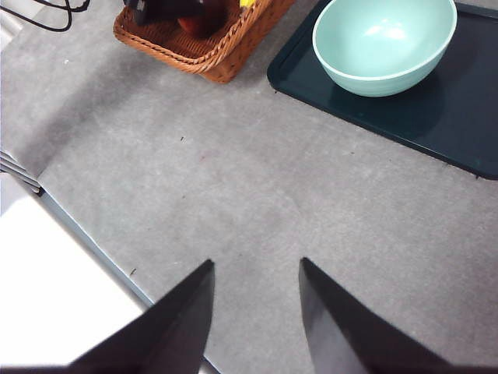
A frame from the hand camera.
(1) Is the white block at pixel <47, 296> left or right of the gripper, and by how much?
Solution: 226 millimetres to the left.
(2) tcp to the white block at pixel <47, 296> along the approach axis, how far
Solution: 209 millimetres or so.
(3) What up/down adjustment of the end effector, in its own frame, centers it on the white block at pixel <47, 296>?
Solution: Go 178 millimetres down.
